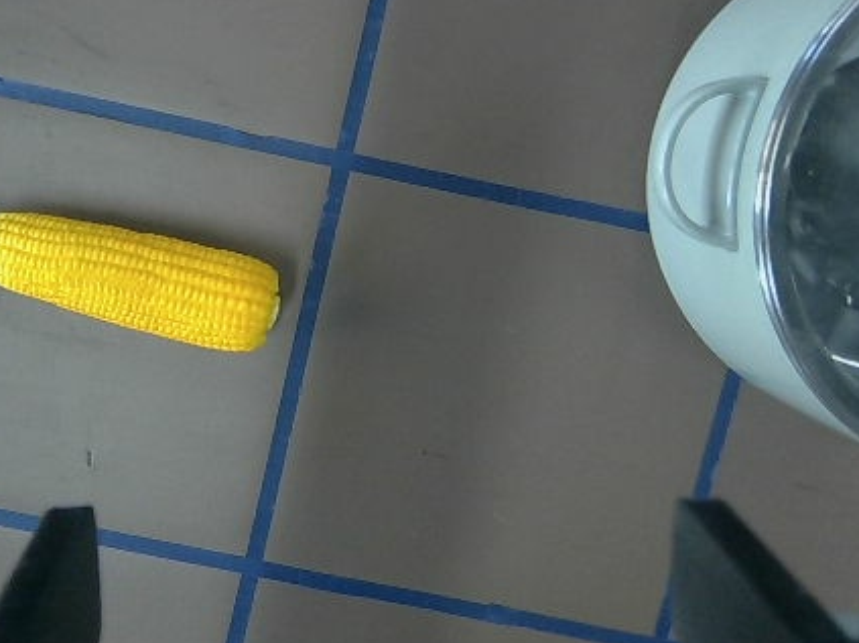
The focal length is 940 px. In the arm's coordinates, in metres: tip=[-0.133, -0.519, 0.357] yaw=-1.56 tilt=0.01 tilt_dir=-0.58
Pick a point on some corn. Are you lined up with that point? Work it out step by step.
Corn: pixel (183, 291)
Going straight down, the gripper lands at: (322, 231)
Error right in the image ≈ -0.071 m
Error up in the image ≈ -0.023 m
Image right, in the arm's axes = (cos(yaw), sin(yaw)) = (cos(-1.56), sin(-1.56)) = (0.011, -1.000)
Image up, in the arm's axes = (-sin(yaw), cos(yaw)) = (1.000, 0.011)
Move = error right · image right + error up · image up = -0.071 · (0.011, -1.000) + (-0.023) · (1.000, 0.011) = (-0.024, 0.071) m
Target = tip + move = (-0.133, -0.519) + (-0.024, 0.071) = (-0.157, -0.448) m
Distance to move = √((-0.024)² + 0.071²) = 0.075 m
Lined up (within 0.02 m)? 0.075 ≥ 0.02, so no
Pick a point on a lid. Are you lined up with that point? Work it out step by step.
Lid: pixel (851, 216)
Going straight down, the gripper lands at: (322, 231)
Error right in the image ≈ 0.272 m
Error up in the image ≈ 0.010 m
Image right, in the arm's axes = (cos(yaw), sin(yaw)) = (cos(-1.56), sin(-1.56)) = (0.011, -1.000)
Image up, in the arm's axes = (-sin(yaw), cos(yaw)) = (1.000, 0.011)
Move = error right · image right + error up · image up = 0.272 · (0.011, -1.000) + 0.010 · (1.000, 0.011) = (0.013, -0.272) m
Target = tip + move = (-0.133, -0.519) + (0.013, -0.272) = (-0.120, -0.791) m
Distance to move = √(0.013² + (-0.272)²) = 0.272 m
Lined up (within 0.02 m)? 0.272 ≥ 0.02, so no
